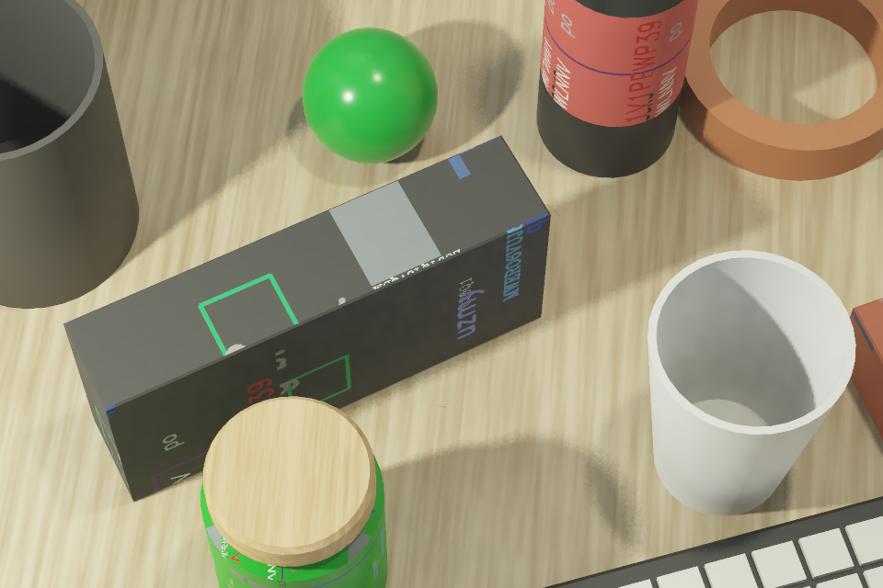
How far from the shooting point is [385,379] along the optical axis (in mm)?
862

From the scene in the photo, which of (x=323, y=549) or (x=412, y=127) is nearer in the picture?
(x=323, y=549)

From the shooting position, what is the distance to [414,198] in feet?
2.670

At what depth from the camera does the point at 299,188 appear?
2.997ft

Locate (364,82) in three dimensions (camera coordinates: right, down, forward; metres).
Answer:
(-0.031, -0.086, 0.874)

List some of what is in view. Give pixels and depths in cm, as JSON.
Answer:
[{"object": "jar", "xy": [294, 500], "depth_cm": 74.0}, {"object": "box", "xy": [315, 311], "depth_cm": 79.0}]

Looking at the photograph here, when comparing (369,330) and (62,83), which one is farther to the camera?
(62,83)

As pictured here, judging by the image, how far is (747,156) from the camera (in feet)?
2.986

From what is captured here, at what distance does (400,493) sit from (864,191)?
24.0 centimetres

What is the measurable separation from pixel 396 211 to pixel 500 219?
39 mm

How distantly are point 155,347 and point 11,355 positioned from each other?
0.116 m

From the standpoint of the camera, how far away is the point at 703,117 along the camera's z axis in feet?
2.993

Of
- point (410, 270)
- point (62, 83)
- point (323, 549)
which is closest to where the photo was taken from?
point (323, 549)

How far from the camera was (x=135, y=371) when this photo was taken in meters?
0.778

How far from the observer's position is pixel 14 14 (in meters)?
0.845

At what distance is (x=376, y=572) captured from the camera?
0.790 meters

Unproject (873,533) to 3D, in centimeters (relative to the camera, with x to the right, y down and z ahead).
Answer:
(16.4, 9.1, 82.1)

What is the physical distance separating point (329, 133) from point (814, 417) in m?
0.246
